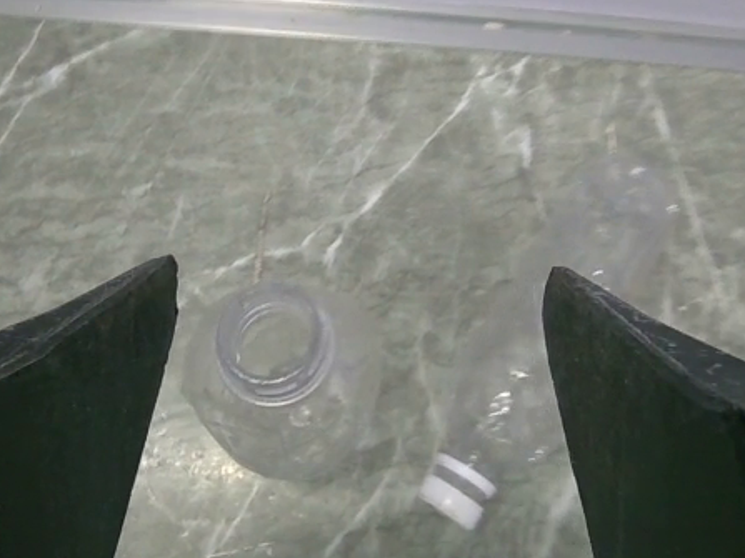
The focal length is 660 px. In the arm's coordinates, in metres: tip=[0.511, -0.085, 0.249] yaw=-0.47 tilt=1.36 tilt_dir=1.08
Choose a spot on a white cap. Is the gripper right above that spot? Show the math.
White cap: at (442, 495)
Where the gripper would land: (333, 427)
Gap right in the picture ≈ 0.050 m
Gap up in the picture ≈ -0.035 m
Picture right, in the arm's axes = (cos(yaw), sin(yaw)) = (cos(-0.47), sin(-0.47)) = (0.892, -0.453)
Picture up, in the arm's axes = (-sin(yaw), cos(yaw)) = (0.453, 0.892)
Move = gap right * picture right + gap up * picture up = 0.050 * (0.892, -0.453) + (-0.035) * (0.453, 0.892) = (0.029, -0.054) m
Goal = tip + move = (0.511, -0.085) + (0.029, -0.054) = (0.540, -0.139) m
Distance to move = sqrt(0.029^2 + (-0.054)^2) = 0.061 m
Lined up (within 0.02 m)? 0.061 >= 0.02, so no
